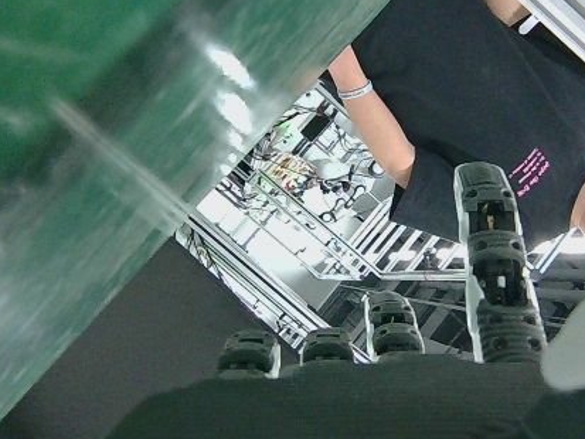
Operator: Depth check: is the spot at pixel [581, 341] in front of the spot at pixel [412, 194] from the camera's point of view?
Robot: Yes
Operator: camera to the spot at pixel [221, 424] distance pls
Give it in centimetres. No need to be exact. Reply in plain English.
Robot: I'd say 9 centimetres.
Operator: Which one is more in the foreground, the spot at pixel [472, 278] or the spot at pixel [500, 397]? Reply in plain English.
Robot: Closer: the spot at pixel [500, 397]
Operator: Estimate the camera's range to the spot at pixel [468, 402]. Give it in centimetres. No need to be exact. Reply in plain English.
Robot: The depth is 9 centimetres.
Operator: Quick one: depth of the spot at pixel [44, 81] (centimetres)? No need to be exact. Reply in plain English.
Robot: 9 centimetres, roughly.
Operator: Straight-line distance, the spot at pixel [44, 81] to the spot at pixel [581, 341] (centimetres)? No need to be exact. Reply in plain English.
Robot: Somewhere around 7 centimetres.
